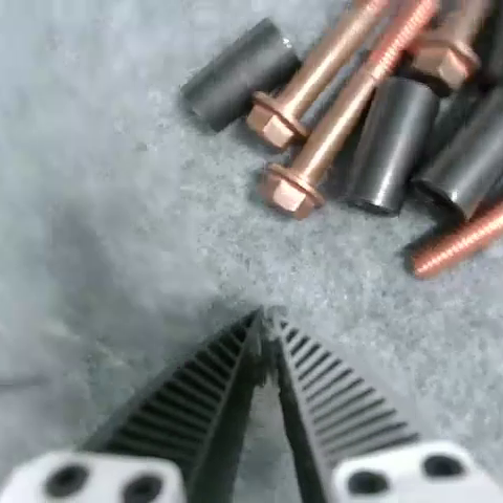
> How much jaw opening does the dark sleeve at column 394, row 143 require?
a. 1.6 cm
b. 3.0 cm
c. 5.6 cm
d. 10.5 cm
a
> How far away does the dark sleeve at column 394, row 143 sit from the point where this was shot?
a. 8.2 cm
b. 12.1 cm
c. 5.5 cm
b
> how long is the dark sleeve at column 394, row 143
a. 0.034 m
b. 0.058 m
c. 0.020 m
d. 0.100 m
a
